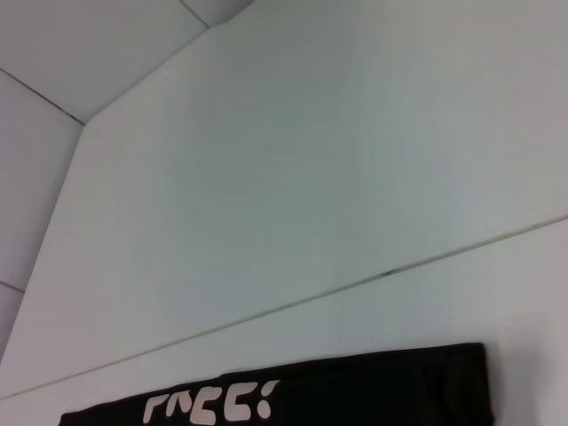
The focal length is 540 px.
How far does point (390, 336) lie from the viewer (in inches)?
16.15

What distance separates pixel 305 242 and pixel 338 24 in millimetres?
311

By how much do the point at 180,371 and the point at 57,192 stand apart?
66.4 cm

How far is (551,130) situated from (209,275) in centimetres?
37.2

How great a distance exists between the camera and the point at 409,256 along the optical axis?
433mm

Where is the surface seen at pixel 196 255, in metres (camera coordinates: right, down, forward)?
(-0.111, 0.049, 0.642)

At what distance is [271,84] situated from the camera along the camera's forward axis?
719 millimetres

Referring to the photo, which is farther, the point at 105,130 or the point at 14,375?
the point at 105,130

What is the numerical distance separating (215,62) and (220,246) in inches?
15.23

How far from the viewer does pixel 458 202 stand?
0.427m

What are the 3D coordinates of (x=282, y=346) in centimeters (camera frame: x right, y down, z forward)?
(-0.6, 11.8, 47.9)

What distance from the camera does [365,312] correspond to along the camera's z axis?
0.436 meters

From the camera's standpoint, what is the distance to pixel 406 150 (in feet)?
1.616

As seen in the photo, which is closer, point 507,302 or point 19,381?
point 507,302

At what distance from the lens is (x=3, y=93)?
1043 mm

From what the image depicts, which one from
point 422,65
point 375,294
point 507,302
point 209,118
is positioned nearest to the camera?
point 507,302

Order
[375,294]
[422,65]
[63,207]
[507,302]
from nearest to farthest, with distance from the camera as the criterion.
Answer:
[507,302], [375,294], [422,65], [63,207]

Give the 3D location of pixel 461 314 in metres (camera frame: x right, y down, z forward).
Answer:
(0.121, 0.070, 0.380)

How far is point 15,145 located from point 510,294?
0.969 meters

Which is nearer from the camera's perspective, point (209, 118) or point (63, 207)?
point (209, 118)

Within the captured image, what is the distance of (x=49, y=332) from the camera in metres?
0.809

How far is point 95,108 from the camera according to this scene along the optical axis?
3.721 feet

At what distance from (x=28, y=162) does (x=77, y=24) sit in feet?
0.935
